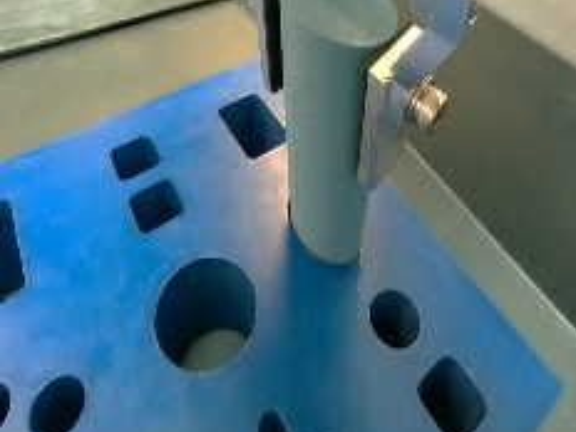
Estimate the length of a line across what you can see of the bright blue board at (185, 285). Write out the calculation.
Physical span ≈ 20.2 cm
Edges: (26, 285), (472, 285)
Span in the image = 472 - 26 = 446 px
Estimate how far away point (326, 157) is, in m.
0.14
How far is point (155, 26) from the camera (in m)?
0.39
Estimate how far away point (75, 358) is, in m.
0.15
